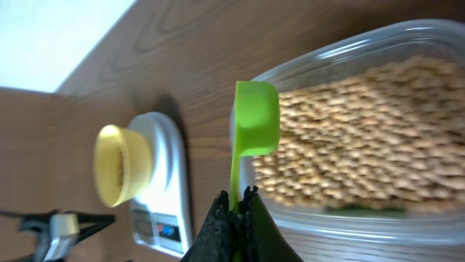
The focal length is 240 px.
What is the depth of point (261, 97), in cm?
11.6
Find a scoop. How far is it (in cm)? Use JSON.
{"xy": [256, 99], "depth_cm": 11.6}
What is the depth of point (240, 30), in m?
0.298
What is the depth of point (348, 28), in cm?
21.2
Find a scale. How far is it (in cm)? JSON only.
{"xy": [158, 207], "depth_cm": 36.5}
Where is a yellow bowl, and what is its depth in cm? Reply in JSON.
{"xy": [126, 156], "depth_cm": 30.9}
